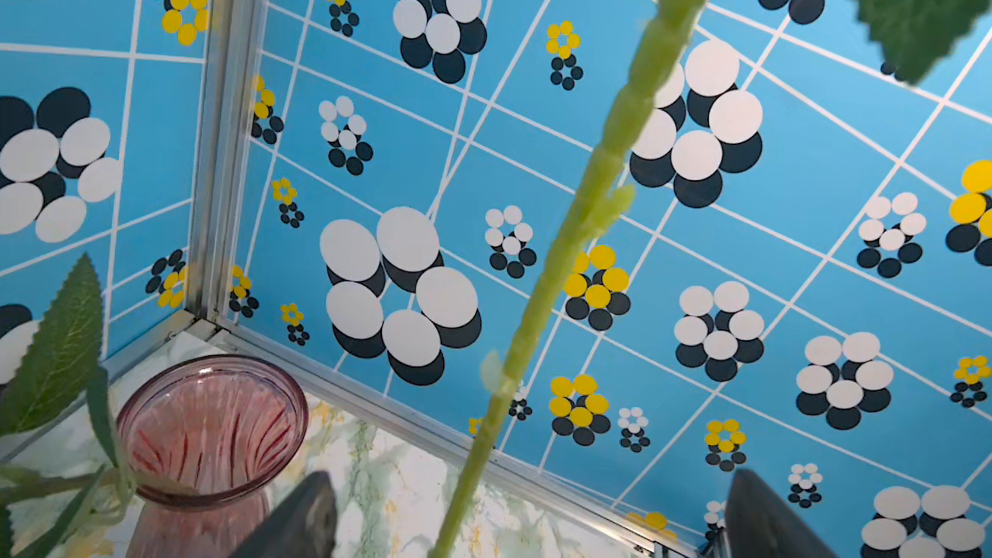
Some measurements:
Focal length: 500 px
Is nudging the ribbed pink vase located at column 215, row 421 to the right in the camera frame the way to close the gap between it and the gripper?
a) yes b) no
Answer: a) yes
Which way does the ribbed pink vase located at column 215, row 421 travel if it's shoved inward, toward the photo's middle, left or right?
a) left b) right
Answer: b) right
